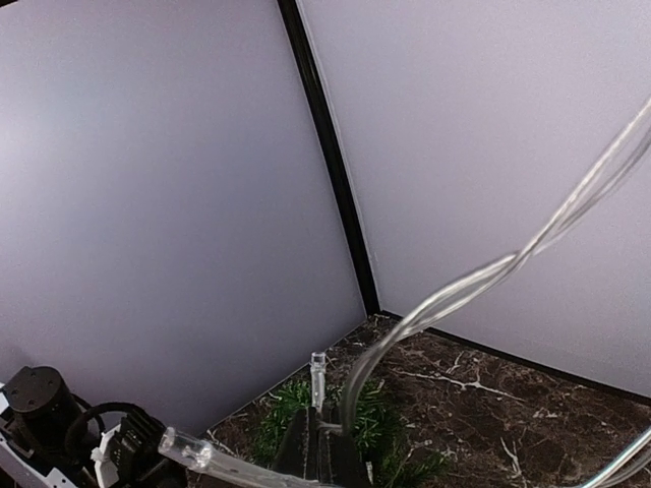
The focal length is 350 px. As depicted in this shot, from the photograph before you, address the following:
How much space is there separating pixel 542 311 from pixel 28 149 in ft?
3.09

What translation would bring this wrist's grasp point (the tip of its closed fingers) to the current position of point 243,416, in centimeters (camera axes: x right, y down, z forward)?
(-15.3, 31.0, 57.0)

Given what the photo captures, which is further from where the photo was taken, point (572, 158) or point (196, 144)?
point (196, 144)

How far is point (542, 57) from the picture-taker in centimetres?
36.8

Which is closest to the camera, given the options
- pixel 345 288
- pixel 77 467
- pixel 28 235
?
pixel 77 467

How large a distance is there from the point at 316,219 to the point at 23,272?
24.81 inches

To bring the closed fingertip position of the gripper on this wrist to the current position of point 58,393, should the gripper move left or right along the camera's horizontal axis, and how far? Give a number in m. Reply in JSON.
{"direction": "left", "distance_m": 0.206}

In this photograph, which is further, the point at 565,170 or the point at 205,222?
the point at 205,222

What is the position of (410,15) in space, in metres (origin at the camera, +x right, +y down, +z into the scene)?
(0.163, -0.396, 0.498)

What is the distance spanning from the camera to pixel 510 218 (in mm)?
527

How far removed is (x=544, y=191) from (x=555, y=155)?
63 millimetres

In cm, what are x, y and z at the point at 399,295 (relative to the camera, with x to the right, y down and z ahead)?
(20.8, 12.7, 85.2)

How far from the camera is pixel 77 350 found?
1.711ft

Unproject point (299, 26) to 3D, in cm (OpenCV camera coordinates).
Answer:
(-3.8, -49.5, 68.7)

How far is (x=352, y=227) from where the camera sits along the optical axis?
2.804ft

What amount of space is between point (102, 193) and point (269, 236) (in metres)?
0.36

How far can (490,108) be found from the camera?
1.553 feet

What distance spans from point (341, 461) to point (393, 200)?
0.70 meters

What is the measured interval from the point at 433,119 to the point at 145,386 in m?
0.76

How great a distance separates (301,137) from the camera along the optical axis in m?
0.76

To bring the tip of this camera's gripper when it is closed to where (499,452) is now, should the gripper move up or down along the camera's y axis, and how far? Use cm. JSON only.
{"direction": "down", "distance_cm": 27.3}

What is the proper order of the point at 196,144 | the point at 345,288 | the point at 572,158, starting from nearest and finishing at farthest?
the point at 572,158
the point at 196,144
the point at 345,288

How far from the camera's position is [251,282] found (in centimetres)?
73.1

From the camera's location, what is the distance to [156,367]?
2.038 ft

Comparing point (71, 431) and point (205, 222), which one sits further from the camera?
point (205, 222)

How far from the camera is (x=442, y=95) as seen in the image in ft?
1.74

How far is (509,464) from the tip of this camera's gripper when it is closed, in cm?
50.7
